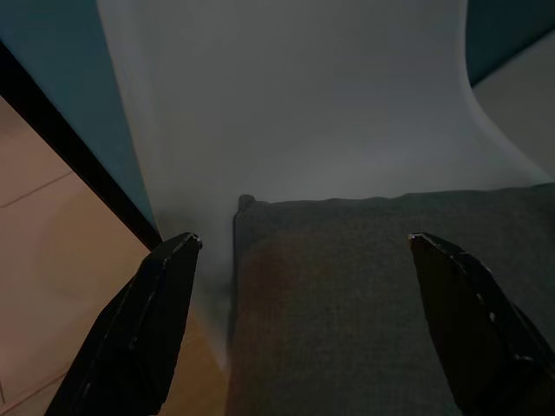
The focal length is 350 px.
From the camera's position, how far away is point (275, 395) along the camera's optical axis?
0.758 feet

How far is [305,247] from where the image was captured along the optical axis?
296 millimetres

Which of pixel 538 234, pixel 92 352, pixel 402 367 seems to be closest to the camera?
pixel 92 352

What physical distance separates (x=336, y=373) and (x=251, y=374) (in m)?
0.058

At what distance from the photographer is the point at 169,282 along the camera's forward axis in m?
0.085

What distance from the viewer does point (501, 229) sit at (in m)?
0.305

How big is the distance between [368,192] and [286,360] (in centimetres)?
19.3

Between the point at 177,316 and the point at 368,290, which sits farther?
the point at 368,290

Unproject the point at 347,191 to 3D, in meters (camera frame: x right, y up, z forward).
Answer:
(0.068, 0.017, 0.366)

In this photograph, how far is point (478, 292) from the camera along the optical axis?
77 mm

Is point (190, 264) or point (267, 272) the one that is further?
point (267, 272)

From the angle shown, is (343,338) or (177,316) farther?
(343,338)

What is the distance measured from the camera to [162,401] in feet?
0.273

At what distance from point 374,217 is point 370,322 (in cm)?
9.9

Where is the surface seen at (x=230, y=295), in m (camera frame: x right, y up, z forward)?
(-0.043, -0.075, 0.303)

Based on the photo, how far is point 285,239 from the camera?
30.4 cm

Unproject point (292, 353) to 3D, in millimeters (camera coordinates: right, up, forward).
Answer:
(8, -100, 243)

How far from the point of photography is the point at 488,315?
73mm

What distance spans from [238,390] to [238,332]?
1.57 inches

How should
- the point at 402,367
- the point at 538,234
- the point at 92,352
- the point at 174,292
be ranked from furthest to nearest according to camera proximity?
the point at 538,234 > the point at 402,367 > the point at 174,292 > the point at 92,352

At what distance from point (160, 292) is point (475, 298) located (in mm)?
69

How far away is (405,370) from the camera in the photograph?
0.234m

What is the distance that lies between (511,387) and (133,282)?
82mm
